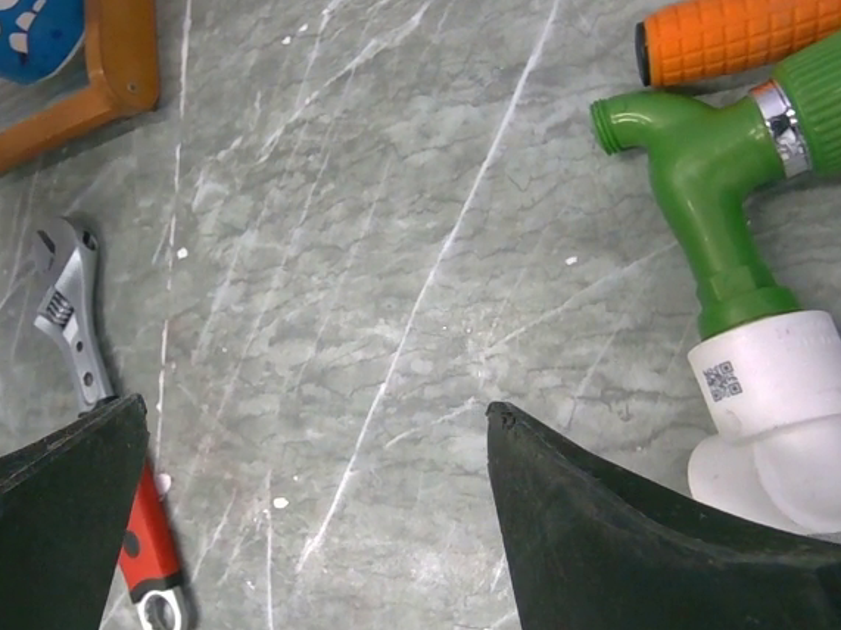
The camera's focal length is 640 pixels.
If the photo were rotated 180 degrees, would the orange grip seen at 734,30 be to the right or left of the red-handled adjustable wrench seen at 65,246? left
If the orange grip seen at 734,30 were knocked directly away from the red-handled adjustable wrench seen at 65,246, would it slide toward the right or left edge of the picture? right
